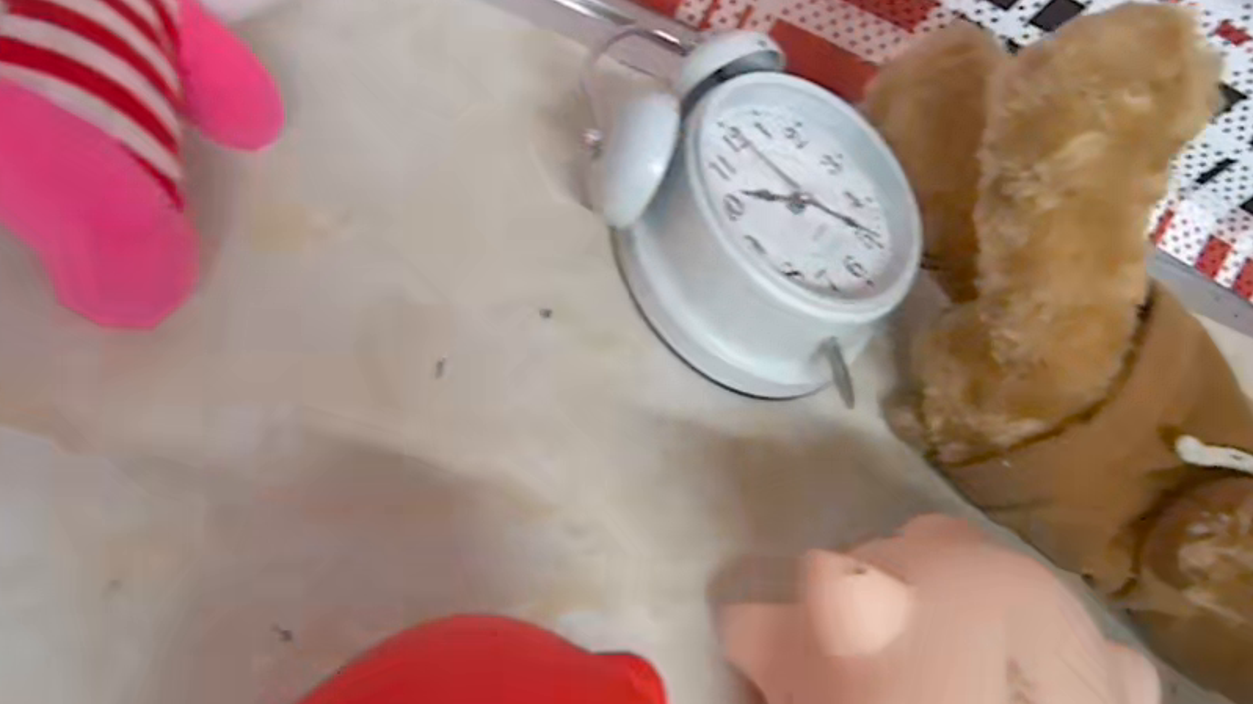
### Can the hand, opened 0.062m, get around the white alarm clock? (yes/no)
No.

